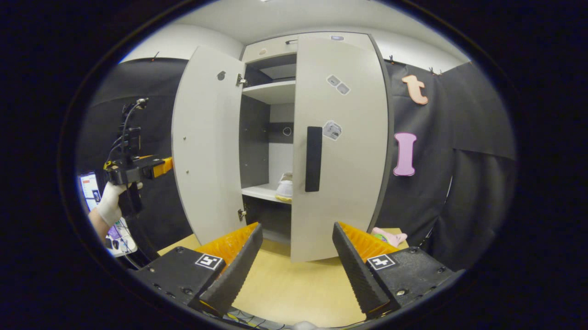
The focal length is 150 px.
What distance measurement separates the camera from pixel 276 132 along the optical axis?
0.726 metres

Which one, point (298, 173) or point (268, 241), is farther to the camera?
point (268, 241)

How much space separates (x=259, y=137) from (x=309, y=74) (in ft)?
1.388

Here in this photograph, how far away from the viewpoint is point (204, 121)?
339 millimetres

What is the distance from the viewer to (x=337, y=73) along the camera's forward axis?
0.962ft

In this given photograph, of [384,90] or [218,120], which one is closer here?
[384,90]

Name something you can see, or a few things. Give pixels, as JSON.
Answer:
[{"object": "bench", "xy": [294, 293]}]

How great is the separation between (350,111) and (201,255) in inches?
15.35

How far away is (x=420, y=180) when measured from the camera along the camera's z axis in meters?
0.751

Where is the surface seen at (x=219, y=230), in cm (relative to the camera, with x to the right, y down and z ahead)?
(-26.4, 24.2, 41.5)

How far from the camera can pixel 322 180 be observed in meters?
0.351

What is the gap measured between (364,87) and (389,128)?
0.143 meters

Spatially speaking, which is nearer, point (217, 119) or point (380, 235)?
point (217, 119)

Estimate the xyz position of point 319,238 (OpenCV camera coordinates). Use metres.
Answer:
(0.069, 0.239, 0.395)

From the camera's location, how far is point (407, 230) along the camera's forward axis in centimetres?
82.9

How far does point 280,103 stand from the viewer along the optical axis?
67.6 centimetres

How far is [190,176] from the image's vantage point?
0.319 meters

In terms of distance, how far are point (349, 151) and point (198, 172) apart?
40.8 cm
